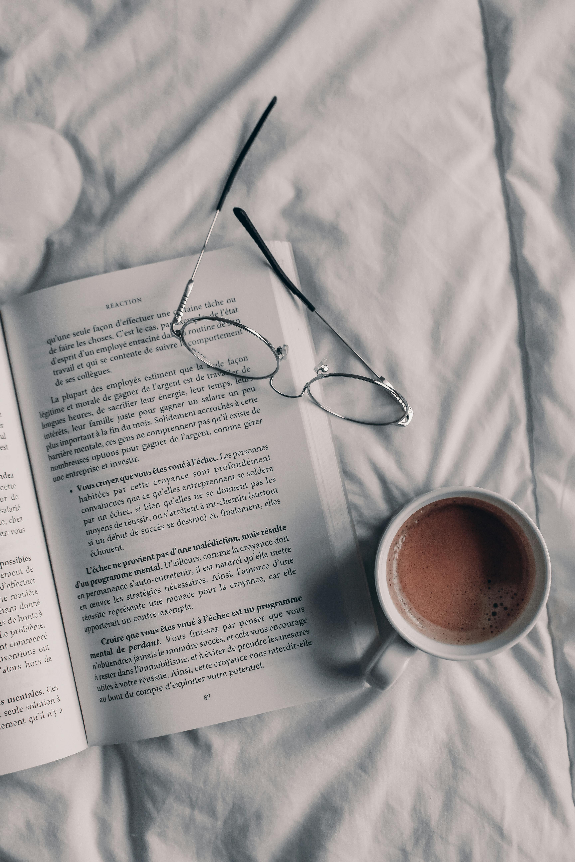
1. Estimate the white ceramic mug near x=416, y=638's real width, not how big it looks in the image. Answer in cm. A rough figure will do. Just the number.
8
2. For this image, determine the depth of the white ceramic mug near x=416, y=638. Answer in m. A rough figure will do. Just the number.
0.39
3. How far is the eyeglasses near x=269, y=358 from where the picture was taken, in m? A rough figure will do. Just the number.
0.43
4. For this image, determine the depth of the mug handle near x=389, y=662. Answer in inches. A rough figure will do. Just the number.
16
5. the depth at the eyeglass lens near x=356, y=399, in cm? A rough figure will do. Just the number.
43
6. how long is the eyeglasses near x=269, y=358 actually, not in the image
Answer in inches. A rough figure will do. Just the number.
5
